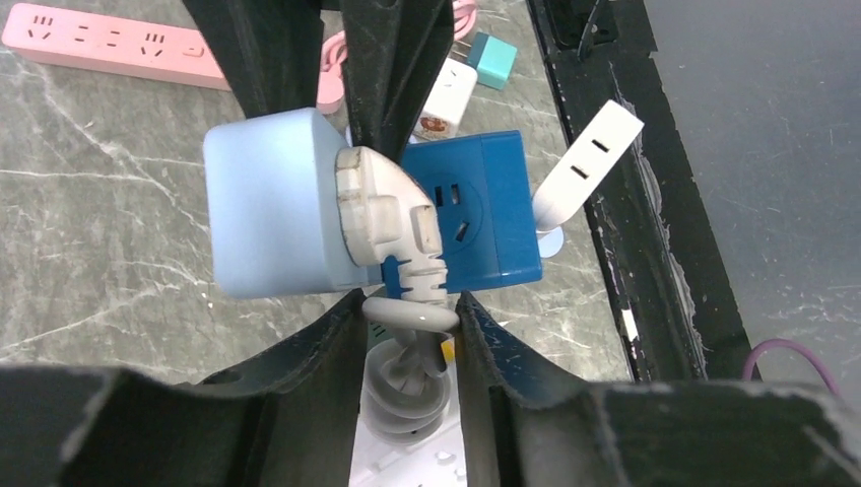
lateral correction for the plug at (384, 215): Left by 0.5 centimetres
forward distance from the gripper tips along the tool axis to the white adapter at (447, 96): 26.3 centimetres
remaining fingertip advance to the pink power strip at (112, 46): 30.2 centimetres
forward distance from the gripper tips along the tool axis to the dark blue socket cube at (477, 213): 3.1 centimetres
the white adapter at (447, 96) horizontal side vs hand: Right
